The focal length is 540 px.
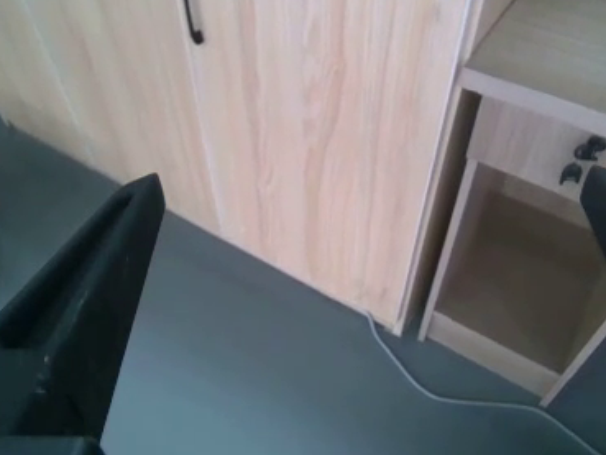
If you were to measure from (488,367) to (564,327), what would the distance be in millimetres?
147

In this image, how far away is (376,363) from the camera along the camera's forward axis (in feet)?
3.137

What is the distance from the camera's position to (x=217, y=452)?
87.5 cm

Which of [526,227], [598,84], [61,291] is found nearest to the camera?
[61,291]

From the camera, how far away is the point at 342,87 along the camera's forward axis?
66.2 cm

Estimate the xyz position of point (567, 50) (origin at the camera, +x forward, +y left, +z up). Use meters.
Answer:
(0.586, -0.297, 0.199)

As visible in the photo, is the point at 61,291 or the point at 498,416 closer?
the point at 61,291

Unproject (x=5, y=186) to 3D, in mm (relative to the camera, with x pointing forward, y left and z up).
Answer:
(1150, 630, 87)

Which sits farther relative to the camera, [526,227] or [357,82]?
[526,227]

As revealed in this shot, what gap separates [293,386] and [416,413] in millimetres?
213

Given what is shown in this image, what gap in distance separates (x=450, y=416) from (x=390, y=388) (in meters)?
0.110

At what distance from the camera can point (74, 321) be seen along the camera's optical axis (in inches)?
3.44

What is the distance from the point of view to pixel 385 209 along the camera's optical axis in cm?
76.4

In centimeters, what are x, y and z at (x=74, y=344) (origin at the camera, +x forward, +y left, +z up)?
(8.7, 3.7, -1.9)

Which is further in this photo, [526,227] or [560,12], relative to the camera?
[526,227]

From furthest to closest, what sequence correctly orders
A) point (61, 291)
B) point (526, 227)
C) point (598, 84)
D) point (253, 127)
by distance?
1. point (526, 227)
2. point (253, 127)
3. point (598, 84)
4. point (61, 291)

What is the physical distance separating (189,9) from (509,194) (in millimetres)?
705

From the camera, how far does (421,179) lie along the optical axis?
2.285 ft

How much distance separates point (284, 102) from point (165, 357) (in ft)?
1.684

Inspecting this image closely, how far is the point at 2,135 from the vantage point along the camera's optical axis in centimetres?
123.4

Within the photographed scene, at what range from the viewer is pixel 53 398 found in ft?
0.264

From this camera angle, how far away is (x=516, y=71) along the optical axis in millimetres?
564

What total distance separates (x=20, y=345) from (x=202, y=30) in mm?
697
